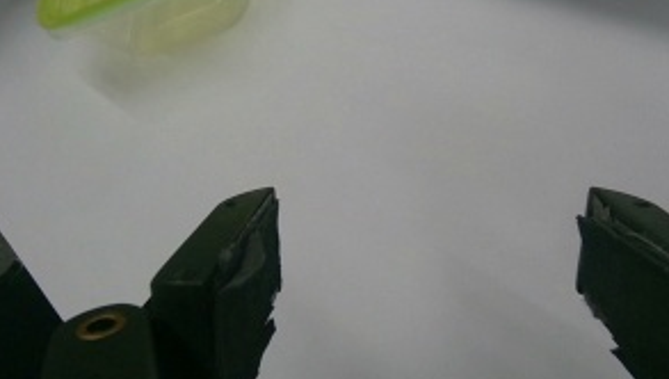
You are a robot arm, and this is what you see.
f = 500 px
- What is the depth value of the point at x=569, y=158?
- 0.175 m
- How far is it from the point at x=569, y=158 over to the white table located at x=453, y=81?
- 0.060 m
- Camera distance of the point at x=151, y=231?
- 0.255 m
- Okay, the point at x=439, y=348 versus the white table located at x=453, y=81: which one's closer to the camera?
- The point at x=439, y=348
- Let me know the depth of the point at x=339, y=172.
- 0.218 m
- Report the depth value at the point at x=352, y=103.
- 0.227 m
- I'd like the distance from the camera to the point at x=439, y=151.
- 0.200 m
